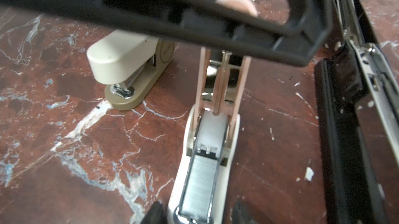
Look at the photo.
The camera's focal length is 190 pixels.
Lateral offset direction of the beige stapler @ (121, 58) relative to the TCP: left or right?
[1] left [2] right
[1]
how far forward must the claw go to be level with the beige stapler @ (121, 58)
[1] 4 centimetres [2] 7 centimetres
[1]
